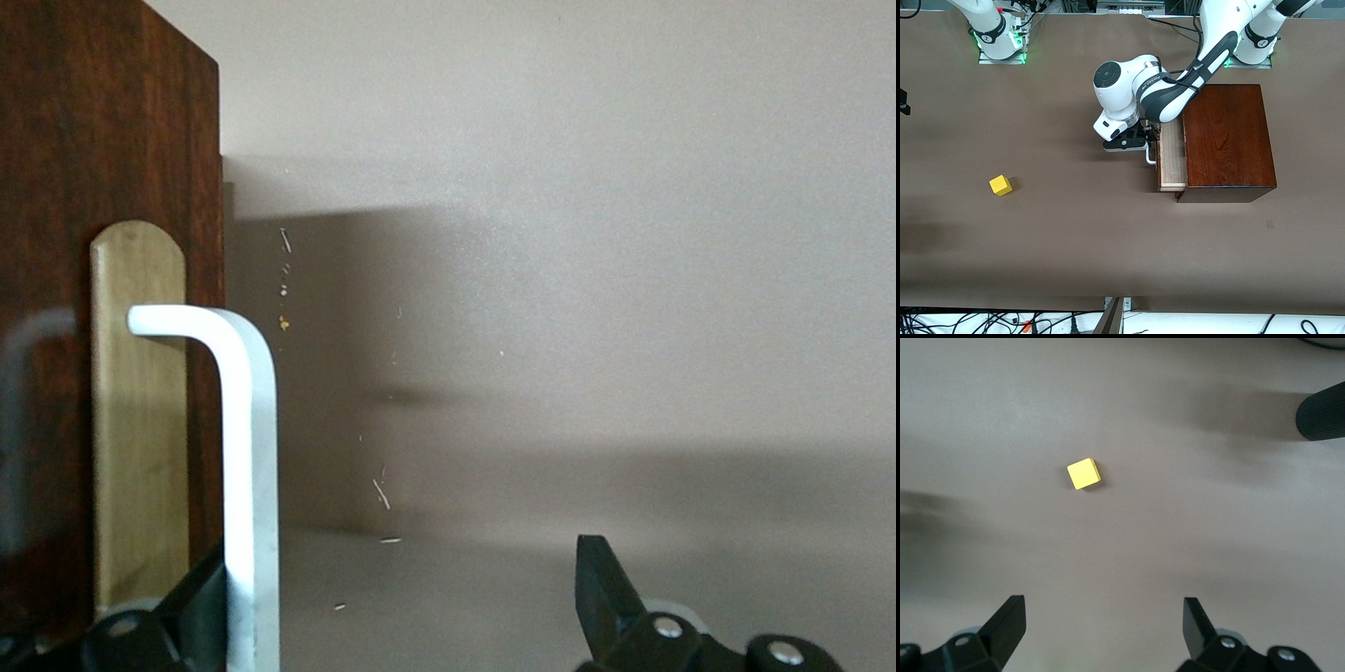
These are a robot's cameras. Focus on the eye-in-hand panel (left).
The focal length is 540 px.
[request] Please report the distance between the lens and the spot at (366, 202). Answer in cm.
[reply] Estimated at 27.9 centimetres.
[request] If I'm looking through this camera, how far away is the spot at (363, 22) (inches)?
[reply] Approximately 10.9 inches.
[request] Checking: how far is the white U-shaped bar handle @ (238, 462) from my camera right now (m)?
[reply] The depth is 0.126 metres.
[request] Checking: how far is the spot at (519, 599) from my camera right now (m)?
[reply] Maybe 0.265 metres.
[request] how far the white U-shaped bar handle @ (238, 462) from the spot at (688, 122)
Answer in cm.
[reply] My estimate is 23.4 centimetres.
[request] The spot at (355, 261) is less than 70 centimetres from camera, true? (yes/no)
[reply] Yes.
